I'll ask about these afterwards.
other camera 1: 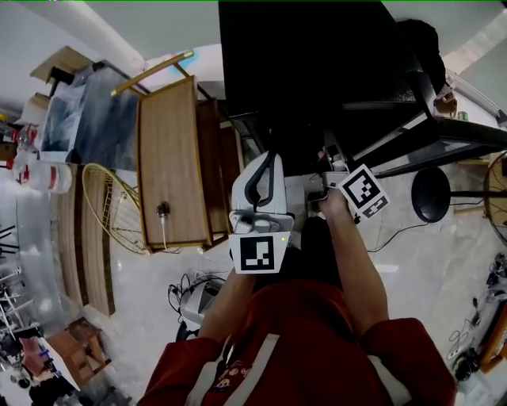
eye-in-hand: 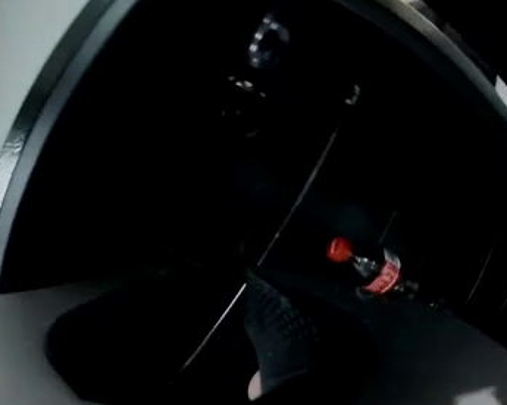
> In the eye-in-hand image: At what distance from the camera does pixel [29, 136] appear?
2.7 inches
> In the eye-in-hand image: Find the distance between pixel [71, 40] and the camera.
2.5 inches
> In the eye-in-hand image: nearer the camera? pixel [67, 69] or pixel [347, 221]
pixel [67, 69]
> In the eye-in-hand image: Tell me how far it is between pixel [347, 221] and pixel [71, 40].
19.4 inches
